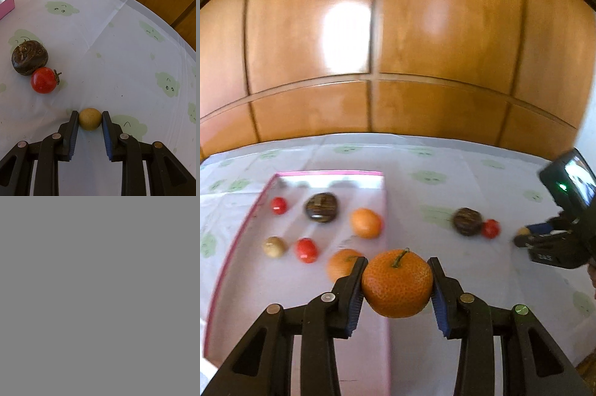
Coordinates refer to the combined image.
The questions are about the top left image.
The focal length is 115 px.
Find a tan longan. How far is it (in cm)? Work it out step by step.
Pixel: (89, 119)
Endpoints: (90, 107), (90, 131)
Size in pixels = 131 - 107 = 24 px
Actual size ≈ 2.4 cm
Distance from the camera = focal length × actual size / size in pixels = 115 × 2.4 / 24 = 11.5 cm
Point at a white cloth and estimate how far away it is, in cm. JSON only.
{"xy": [111, 46], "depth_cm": 16.3}
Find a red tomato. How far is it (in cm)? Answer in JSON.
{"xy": [44, 80], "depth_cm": 10.7}
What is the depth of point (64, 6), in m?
0.174
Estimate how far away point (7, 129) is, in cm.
9.6
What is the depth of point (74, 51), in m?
0.147
